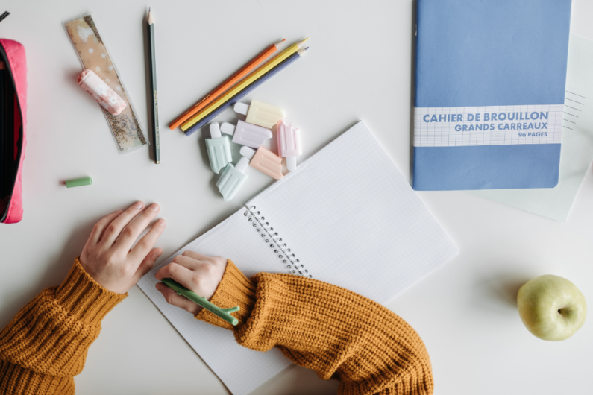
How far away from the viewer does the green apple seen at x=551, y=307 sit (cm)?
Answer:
Around 44.9 cm
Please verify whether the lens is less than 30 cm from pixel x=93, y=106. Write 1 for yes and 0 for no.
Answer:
0
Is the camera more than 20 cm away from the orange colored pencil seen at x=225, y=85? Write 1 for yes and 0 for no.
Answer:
1
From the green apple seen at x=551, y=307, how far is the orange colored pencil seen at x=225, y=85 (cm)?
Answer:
Around 43.3 cm
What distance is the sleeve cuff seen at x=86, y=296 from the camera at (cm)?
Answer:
Around 44.3 cm
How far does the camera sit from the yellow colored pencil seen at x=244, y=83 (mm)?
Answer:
Around 442 mm
